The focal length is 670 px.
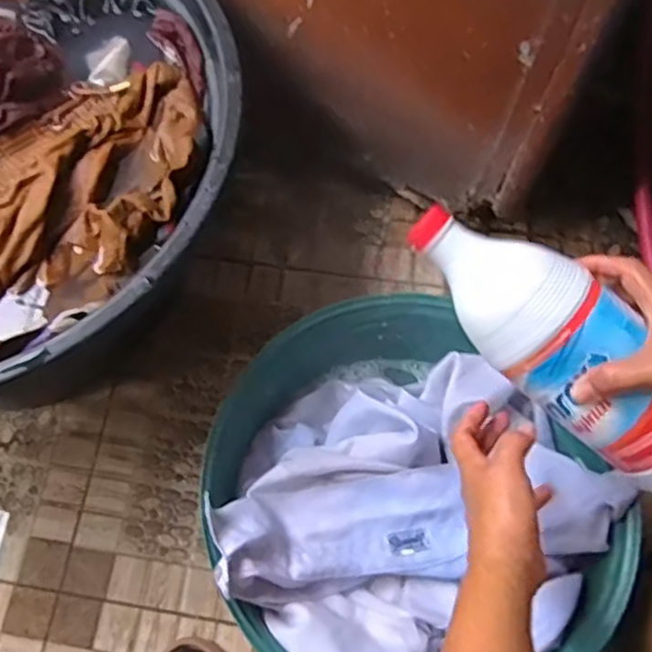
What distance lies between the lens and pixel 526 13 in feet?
1.823

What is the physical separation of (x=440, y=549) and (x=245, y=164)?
21.64 inches

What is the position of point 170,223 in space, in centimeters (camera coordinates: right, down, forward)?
(-13.4, -8.8, 57.7)

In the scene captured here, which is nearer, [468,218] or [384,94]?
[384,94]

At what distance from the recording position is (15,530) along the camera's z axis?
677 mm

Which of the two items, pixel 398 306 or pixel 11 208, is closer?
pixel 11 208

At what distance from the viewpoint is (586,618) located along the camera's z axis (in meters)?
0.566

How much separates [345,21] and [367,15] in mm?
29

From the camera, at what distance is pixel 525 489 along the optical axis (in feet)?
1.437

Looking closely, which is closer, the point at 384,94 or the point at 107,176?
the point at 107,176

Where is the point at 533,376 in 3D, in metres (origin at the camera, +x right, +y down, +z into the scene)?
(0.136, 0.034, 0.457)

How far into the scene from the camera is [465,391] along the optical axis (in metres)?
0.659

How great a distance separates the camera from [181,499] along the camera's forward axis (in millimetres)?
694

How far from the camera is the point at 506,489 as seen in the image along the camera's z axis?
1.433 feet

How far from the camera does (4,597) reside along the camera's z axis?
0.644 metres

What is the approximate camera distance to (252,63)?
2.558 feet

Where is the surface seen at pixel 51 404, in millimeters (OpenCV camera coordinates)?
(-308, 88, 732)

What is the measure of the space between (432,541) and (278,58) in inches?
20.60

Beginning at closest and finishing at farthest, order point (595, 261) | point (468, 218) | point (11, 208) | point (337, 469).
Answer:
point (595, 261), point (11, 208), point (337, 469), point (468, 218)

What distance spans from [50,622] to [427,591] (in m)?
0.373

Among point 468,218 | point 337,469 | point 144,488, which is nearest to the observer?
point 337,469

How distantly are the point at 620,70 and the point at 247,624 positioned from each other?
0.774m

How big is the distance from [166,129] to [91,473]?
366 mm
